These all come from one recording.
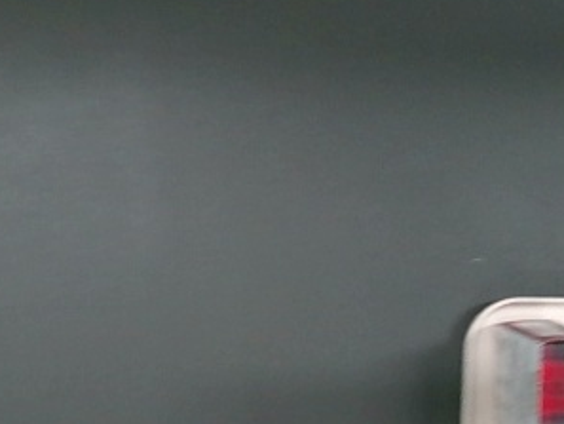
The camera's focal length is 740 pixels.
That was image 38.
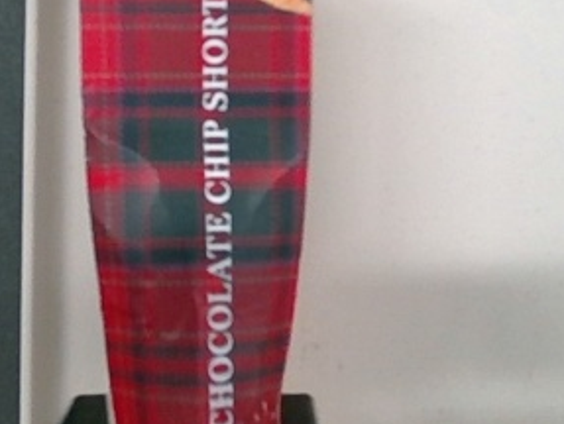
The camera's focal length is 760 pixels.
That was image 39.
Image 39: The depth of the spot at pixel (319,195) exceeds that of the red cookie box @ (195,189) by 102 mm.
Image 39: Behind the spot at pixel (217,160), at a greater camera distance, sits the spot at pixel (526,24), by 107 mm.
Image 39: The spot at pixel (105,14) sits 114 mm from the camera.
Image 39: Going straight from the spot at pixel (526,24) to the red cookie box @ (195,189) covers 146 mm.
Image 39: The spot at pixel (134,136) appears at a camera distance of 117 mm.
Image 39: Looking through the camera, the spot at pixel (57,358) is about 213 mm away.
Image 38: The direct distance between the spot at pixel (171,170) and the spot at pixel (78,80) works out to 85 mm.
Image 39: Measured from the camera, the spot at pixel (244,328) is 124 mm away.
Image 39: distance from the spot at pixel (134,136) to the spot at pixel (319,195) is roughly 109 mm
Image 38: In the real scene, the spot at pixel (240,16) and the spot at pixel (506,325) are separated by 272 mm, point to point.
